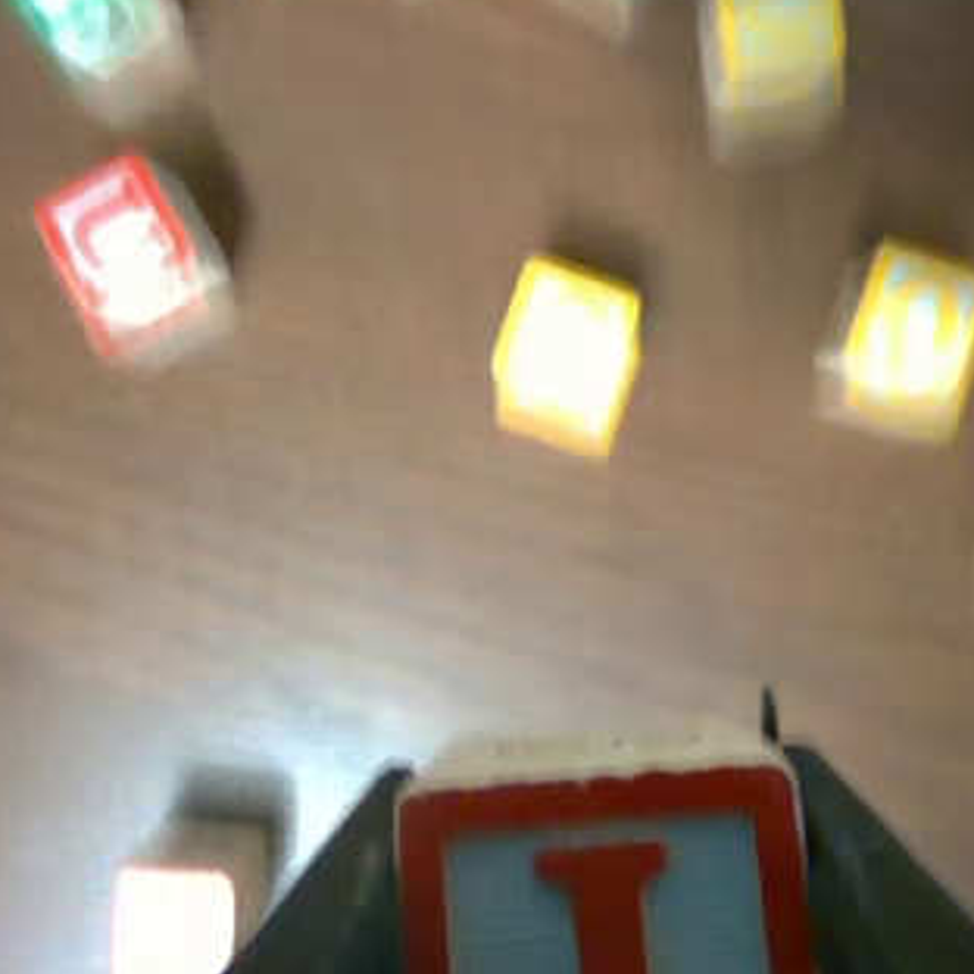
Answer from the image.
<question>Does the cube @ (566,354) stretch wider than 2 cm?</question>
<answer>yes</answer>
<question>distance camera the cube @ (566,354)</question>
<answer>~24.5 cm</answer>
